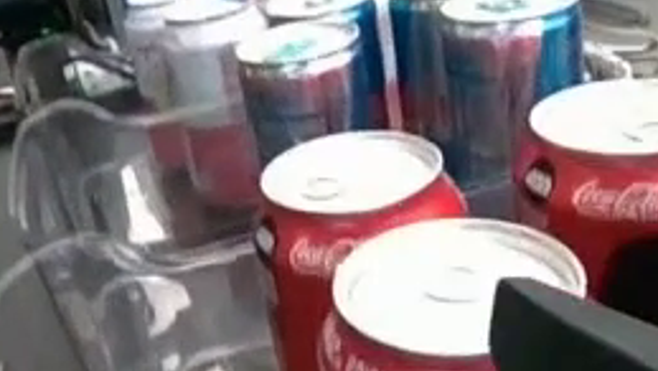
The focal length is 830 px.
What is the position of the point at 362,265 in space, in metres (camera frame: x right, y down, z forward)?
(0.007, 0.019, 0.203)

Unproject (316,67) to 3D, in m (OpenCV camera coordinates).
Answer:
(-0.006, -0.047, 0.329)

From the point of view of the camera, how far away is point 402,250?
0.21m

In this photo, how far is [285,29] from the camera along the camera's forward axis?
36.3 cm

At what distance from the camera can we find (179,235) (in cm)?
49.4

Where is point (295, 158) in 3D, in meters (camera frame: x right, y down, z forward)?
(-0.012, -0.009, 0.267)

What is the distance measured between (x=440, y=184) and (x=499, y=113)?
4.27 inches

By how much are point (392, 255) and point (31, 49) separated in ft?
1.68

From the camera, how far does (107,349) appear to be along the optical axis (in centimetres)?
33.2

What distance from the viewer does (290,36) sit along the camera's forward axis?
357 millimetres

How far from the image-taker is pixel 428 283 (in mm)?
195

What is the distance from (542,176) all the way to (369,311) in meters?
0.09

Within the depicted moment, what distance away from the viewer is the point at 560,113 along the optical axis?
271 mm

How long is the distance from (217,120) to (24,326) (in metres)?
0.23

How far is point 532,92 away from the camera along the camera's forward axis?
33.7 centimetres

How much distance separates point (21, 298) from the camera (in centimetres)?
27.0

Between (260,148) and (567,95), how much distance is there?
0.406 feet

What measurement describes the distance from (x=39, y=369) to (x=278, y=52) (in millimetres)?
157
